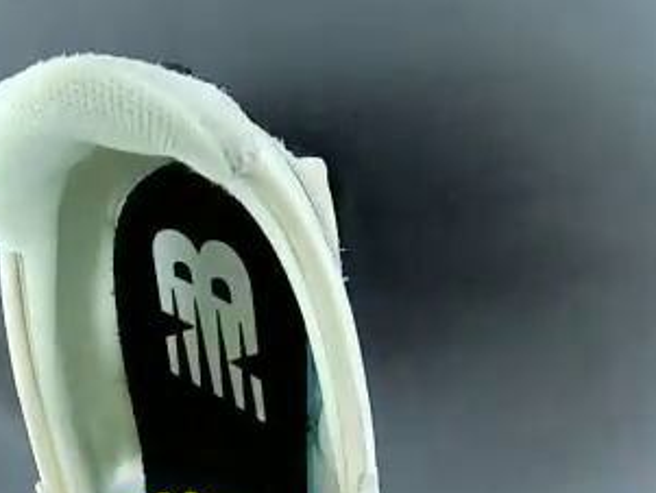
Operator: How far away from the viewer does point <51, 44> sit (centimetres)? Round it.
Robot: Roughly 16 centimeters
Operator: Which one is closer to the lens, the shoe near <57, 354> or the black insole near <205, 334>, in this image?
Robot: The shoe
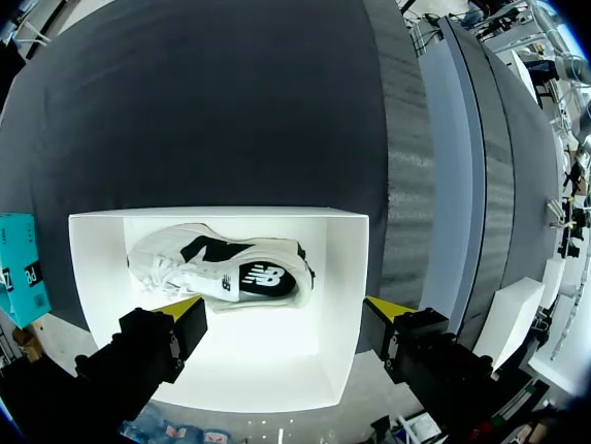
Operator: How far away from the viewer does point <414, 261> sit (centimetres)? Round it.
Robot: Roughly 41 centimeters
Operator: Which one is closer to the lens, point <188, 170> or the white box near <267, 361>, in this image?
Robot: Point <188, 170>
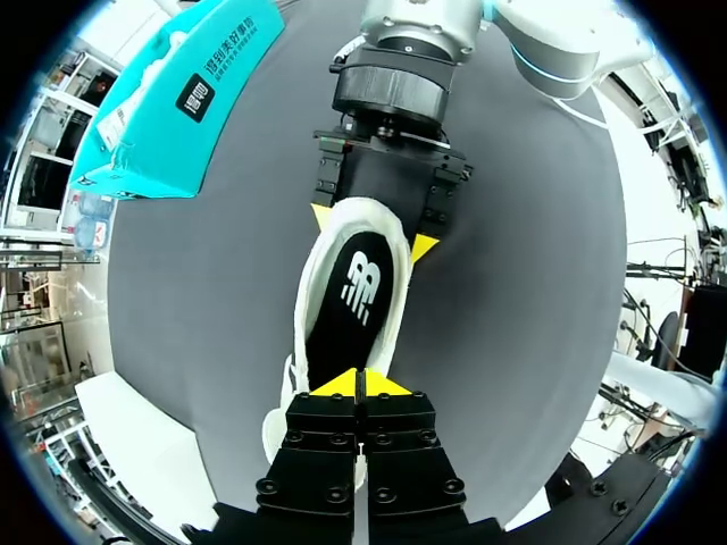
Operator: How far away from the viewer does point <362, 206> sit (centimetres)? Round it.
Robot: Roughly 14 centimeters
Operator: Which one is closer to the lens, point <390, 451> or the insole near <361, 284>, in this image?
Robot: Point <390, 451>
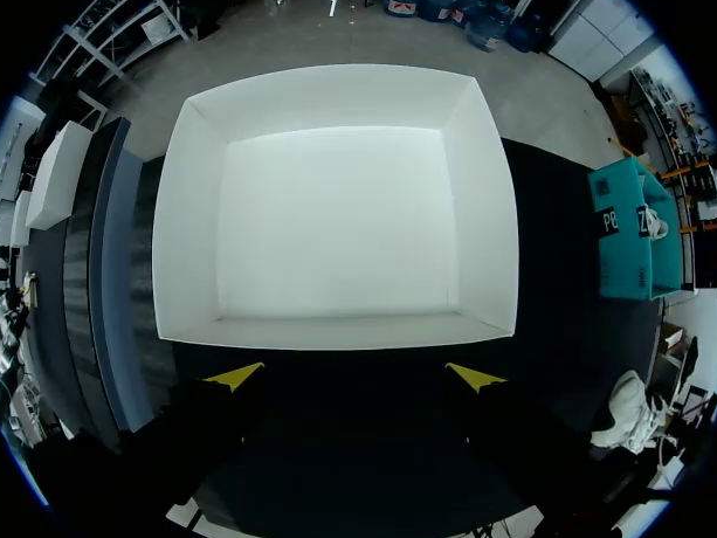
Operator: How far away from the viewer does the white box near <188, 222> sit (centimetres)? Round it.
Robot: Roughly 27 centimeters
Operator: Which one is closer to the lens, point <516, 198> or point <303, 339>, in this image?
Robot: Point <303, 339>
